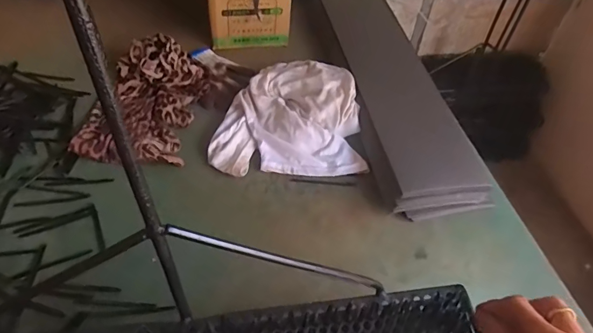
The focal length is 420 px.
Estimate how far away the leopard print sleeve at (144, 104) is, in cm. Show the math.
Edges: (160, 33), (117, 163)
Actual span ~ 23.1 cm
Span in the image = sqrt((160 - 117)**2 + (163 - 33)**2) = 137 px
Depth = focal length * actual span / span in the image = 420 * 23.1 / 137 = 70.8 cm
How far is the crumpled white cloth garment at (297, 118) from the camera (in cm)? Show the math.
Edges: (207, 160), (364, 160)
Actual span ~ 27.5 cm
Span in the image = 364 - 207 = 157 px
Depth = focal length * actual span / span in the image = 420 * 27.5 / 157 = 73.6 cm
